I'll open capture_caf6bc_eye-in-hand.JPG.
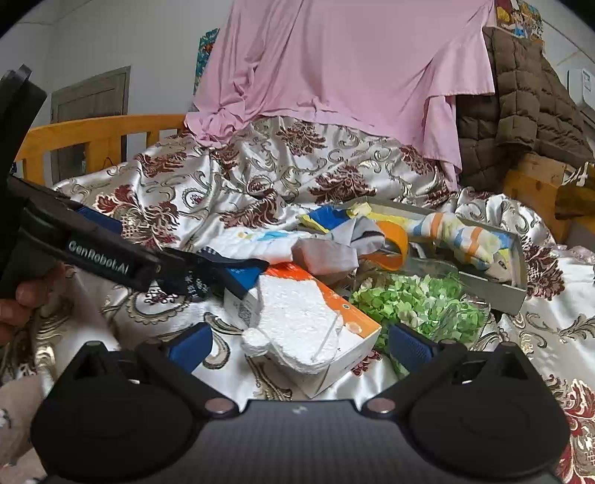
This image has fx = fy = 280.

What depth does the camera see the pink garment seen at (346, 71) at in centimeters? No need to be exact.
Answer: 95 cm
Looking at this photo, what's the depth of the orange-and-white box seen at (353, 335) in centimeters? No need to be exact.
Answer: 21 cm
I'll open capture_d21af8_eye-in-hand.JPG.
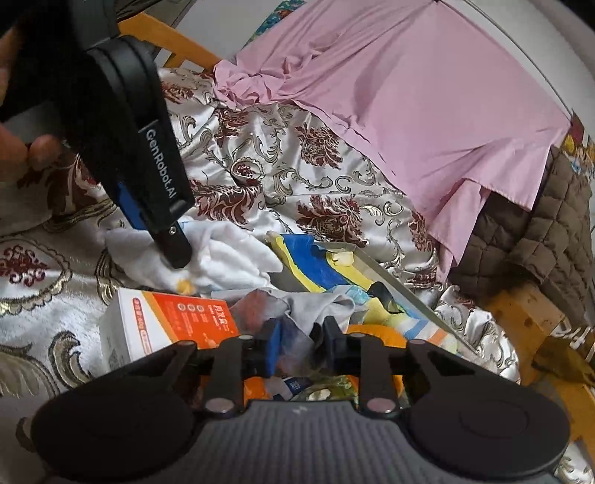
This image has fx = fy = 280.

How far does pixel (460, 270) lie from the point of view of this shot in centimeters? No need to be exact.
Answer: 72 cm
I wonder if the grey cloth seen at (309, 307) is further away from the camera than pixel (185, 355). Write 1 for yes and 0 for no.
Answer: 1
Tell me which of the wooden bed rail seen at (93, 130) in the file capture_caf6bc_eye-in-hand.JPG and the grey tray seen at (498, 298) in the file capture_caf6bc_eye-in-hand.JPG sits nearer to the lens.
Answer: The grey tray
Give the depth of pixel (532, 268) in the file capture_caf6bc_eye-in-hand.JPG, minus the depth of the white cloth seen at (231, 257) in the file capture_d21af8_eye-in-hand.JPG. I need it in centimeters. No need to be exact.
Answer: 17 cm
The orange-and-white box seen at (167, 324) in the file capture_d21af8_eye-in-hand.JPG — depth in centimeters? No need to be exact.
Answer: 13 cm
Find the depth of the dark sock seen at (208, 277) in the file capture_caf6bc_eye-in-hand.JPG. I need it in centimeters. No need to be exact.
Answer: 26 cm
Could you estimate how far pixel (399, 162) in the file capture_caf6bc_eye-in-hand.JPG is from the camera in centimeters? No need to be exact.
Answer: 71 cm
